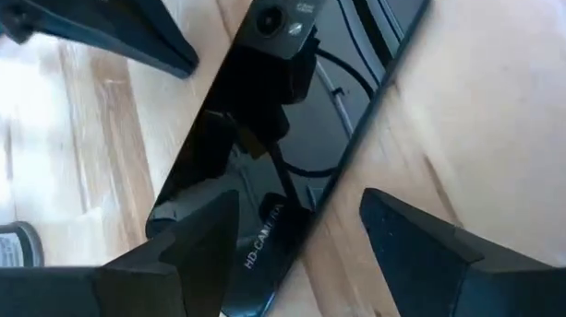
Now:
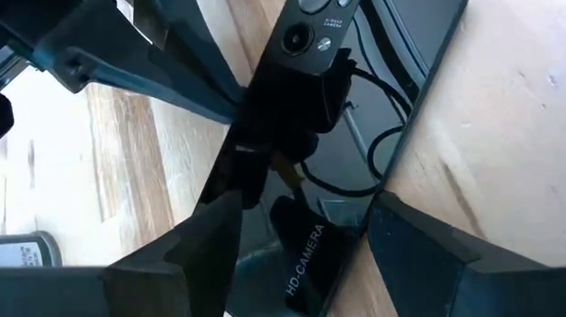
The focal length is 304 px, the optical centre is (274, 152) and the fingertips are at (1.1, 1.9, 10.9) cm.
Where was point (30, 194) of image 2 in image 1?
[6, 182]
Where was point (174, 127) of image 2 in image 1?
[157, 116]
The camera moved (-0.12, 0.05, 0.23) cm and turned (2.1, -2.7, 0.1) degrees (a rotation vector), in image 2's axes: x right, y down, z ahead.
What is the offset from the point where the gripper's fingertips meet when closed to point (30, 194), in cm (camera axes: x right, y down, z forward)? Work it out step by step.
In image 1: (6, 182)
Lens distortion: small
Corrected for the turn = (6, 182) rotated by (-2.1, 2.7, -0.1) degrees = (29, 192)
Disparity in y = 192 - 194 = -2 px, too small to triangulate
Depth: about 25.7 cm
Right of the camera: about -21.0 cm
Down from the camera: about 3.7 cm
Offset = (right, down, depth) - fingertips = (-21.0, 3.7, 25.7) - (1.1, 1.9, 10.9) = (-22.1, 1.8, 14.8) cm
Is that point where the fingertips would close? no
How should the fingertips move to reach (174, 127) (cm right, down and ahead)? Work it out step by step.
In image 1: (157, 116)
Lens distortion: small
Corrected for the turn = (157, 116) rotated by (-2.1, 2.7, -0.1) degrees = (174, 128)
Disparity in y = 128 - 127 = 1 px, too small to triangulate
Depth: about 18.1 cm
Right of the camera = (x - centre x) * depth / focal length = (174 - 274) * 18.1 / 304 = -6.0 cm
Down from the camera = (y - centre y) * depth / focal length = (127 - 152) * 18.1 / 304 = -1.5 cm
Offset = (right, down, depth) - fingertips = (-6.0, -1.5, 18.1) - (1.1, 1.9, 10.9) = (-7.1, -3.4, 7.2) cm
Is that point where the fingertips would close? no
